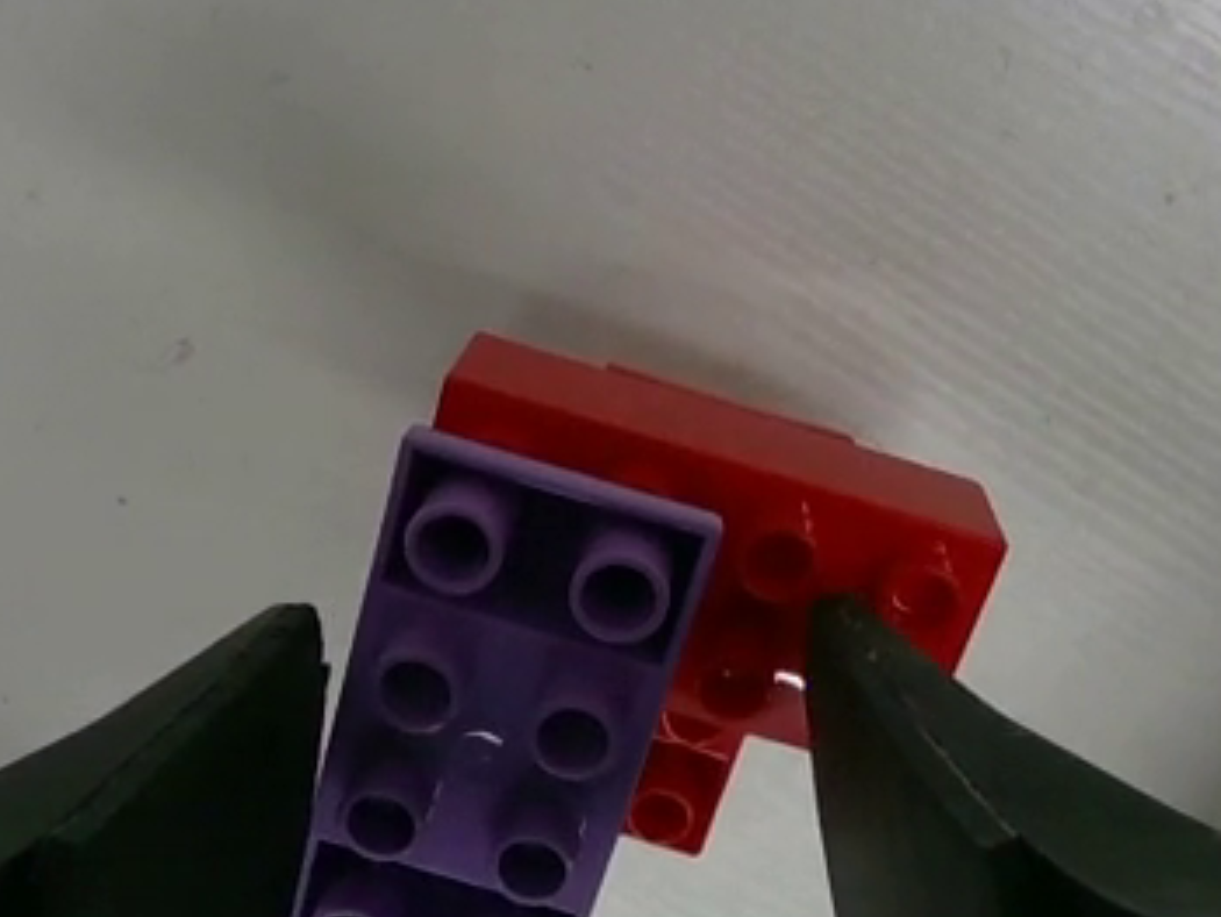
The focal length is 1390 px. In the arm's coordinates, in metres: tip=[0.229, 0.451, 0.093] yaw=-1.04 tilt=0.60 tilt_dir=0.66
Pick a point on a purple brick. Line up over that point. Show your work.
Purple brick: at (538, 587)
Where the gripper would land: (562, 627)
Error right in the image ~ -0.001 m
Error up in the image ~ 0.008 m
Image right, in the arm's axes = (cos(yaw), sin(yaw)) = (cos(-1.04), sin(-1.04)) = (0.506, -0.862)
Image up, in the arm's axes = (-sin(yaw), cos(yaw)) = (0.862, 0.506)
Move = error right * image right + error up * image up = -0.001 * (0.506, -0.862) + 0.008 * (0.862, 0.506) = (0.006, 0.005) m
Target = tip + move = (0.229, 0.451) + (0.006, 0.005) = (0.235, 0.456) m
Length of the move = sqrt(0.006**2 + 0.005**2) = 0.008 m
Lined up already (within 0.02 m)? 0.008 < 0.02, so yes
